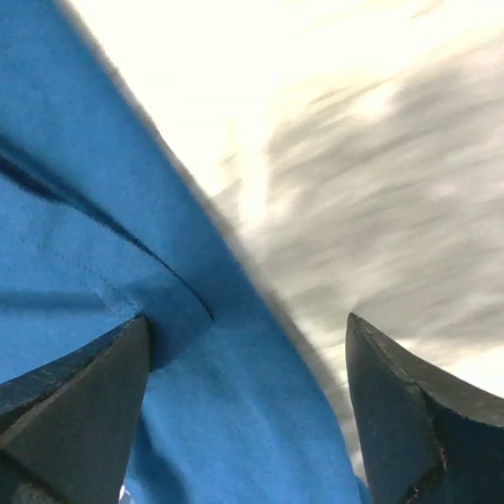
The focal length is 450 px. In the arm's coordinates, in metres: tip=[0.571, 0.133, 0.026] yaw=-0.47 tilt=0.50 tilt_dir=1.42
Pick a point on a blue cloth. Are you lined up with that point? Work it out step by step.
Blue cloth: at (21, 154)
Going straight down, the gripper lands at: (248, 324)
Offset right in the image ≈ -0.068 m
Offset up in the image ≈ 0.055 m
Image right, in the arm's axes = (cos(yaw), sin(yaw)) = (cos(-0.47), sin(-0.47)) = (0.892, -0.453)
Image up, in the arm's axes = (-sin(yaw), cos(yaw)) = (0.453, 0.892)
Move = offset right * image right + offset up * image up = -0.068 * (0.892, -0.453) + 0.055 * (0.453, 0.892) = (-0.036, 0.080) m
Goal = tip + move = (0.571, 0.133) + (-0.036, 0.080) = (0.535, 0.213) m
Length of the move = sqrt((-0.036)^2 + 0.080^2) = 0.088 m
Lined up (within 0.02 m)? 0.088 >= 0.02, so no
